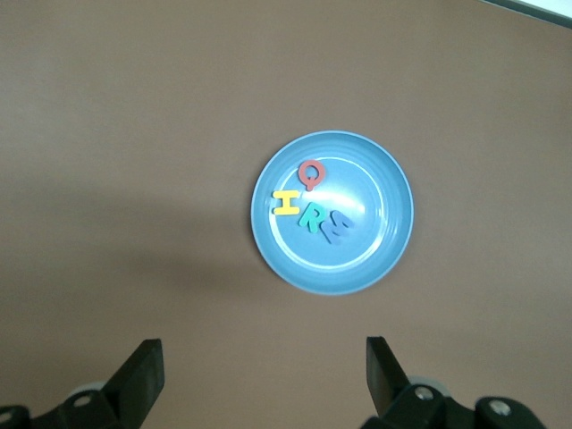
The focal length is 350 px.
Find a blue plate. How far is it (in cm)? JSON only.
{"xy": [332, 209], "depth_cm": 42.9}
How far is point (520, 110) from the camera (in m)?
0.45
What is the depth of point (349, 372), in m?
0.45
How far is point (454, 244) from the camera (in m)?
0.45
